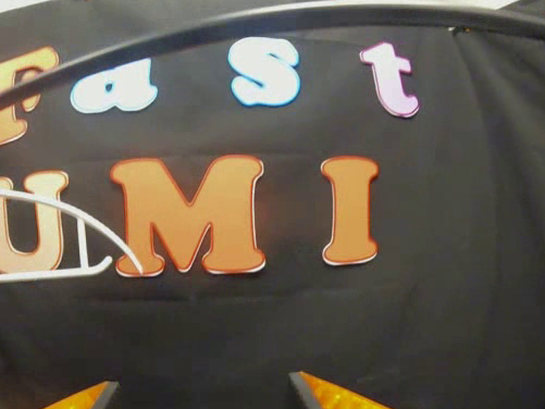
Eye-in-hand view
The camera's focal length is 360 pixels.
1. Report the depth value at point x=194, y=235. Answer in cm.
82.9 centimeters
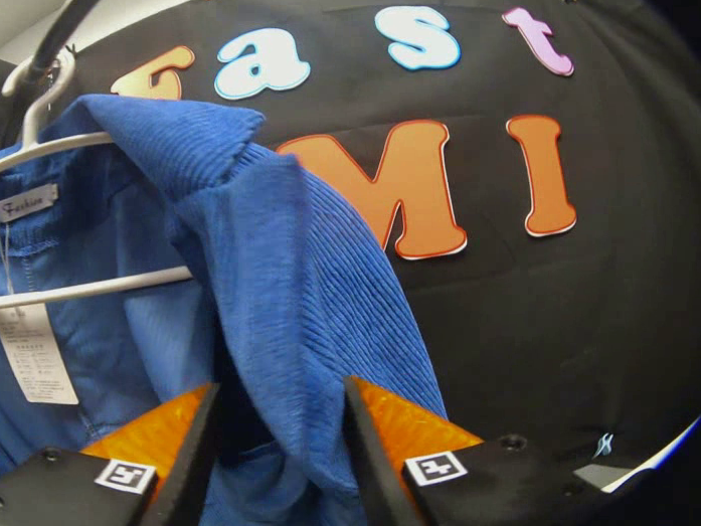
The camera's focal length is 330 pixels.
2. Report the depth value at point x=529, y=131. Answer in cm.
65.3 centimeters
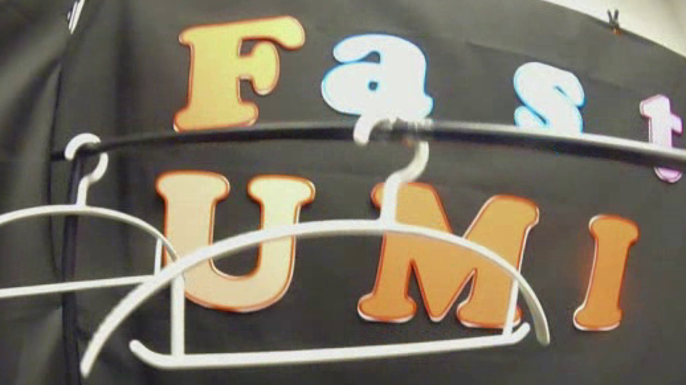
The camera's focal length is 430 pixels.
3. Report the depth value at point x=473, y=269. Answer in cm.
80.4 centimeters
